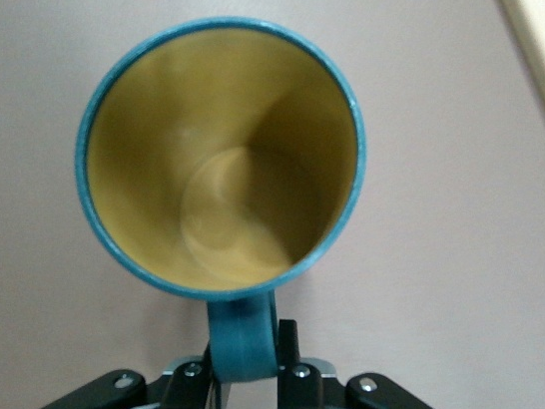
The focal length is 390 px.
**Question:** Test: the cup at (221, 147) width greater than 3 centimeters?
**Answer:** Yes.

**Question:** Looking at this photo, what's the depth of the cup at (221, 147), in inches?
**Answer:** Approx. 7.4 inches.

